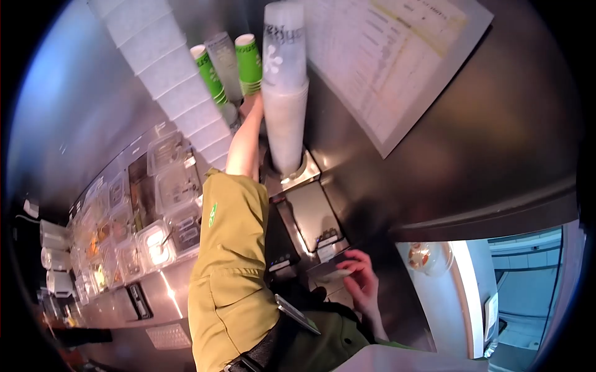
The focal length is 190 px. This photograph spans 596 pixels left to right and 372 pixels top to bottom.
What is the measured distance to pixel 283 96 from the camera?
1.017ft

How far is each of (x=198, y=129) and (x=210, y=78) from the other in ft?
0.851

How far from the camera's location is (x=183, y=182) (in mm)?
579

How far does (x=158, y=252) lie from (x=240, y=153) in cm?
55.8

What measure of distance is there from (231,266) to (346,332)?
0.197 m

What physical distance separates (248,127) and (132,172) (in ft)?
3.000

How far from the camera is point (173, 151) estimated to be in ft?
1.931

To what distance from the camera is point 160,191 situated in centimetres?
55.0

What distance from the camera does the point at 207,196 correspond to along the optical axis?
24.1 centimetres

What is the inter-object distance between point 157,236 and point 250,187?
520 millimetres

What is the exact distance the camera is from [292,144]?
497 mm

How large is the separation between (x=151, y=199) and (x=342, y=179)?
880mm

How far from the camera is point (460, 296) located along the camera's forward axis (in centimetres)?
24.6

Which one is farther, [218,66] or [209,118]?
[218,66]

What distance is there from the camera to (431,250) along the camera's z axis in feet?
0.928

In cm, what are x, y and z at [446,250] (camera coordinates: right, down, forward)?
(28.1, 12.2, 27.6)

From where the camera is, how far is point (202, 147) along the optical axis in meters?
0.328

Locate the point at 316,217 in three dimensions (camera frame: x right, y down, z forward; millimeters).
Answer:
(43, 83, 525)

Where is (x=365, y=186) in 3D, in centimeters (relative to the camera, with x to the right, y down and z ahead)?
(18.7, -0.1, 53.7)
